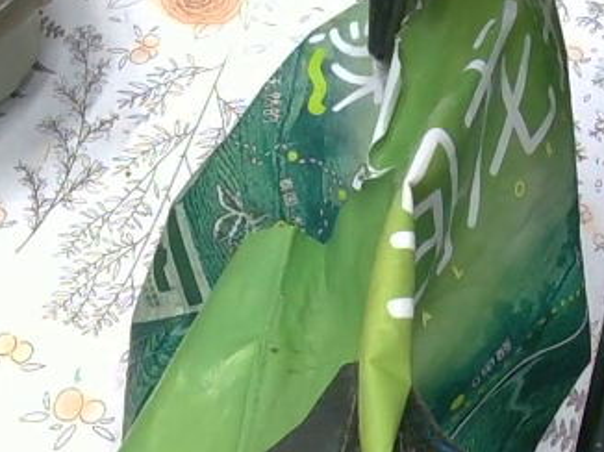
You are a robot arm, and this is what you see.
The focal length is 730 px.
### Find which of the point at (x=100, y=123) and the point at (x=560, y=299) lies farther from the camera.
The point at (x=100, y=123)

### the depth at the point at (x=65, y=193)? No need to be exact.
33 cm

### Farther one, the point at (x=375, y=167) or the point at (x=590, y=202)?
The point at (x=590, y=202)

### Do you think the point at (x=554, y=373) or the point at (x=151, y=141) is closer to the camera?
The point at (x=554, y=373)

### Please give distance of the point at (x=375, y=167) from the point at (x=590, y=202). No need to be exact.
20 cm

